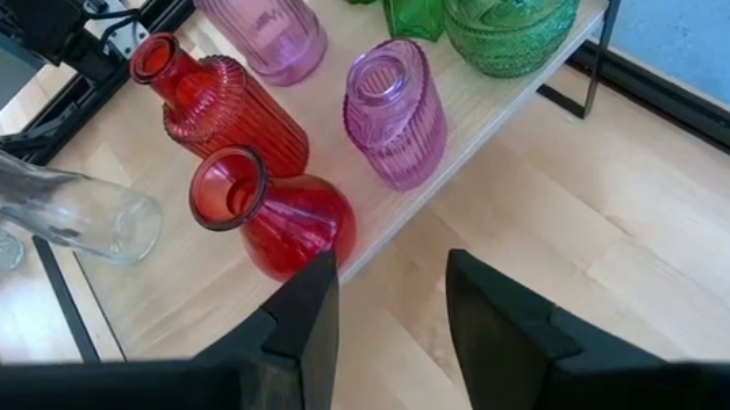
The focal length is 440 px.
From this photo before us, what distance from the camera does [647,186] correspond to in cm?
37.7

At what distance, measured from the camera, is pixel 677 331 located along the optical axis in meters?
0.34

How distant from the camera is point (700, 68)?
1.20 m

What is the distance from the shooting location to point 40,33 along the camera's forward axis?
0.51 m

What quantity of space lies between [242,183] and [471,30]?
0.492ft

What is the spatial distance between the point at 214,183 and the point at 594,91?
350mm

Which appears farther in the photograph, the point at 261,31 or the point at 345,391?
the point at 345,391

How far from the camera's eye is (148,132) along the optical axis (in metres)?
0.58

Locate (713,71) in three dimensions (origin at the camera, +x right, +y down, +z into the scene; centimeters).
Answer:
(91.2, -35.2, 118.7)

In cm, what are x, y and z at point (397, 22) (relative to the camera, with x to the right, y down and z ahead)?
(2.3, -13.2, 31.7)

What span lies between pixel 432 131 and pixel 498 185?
0.605ft

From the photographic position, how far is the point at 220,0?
0.885 feet

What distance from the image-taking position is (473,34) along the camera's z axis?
24.6 centimetres

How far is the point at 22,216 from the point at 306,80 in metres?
0.21

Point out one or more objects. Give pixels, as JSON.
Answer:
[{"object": "clear vase", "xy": [46, 208]}]

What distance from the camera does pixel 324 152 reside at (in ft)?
1.03

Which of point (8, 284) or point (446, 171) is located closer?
point (446, 171)

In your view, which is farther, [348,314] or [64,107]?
[64,107]
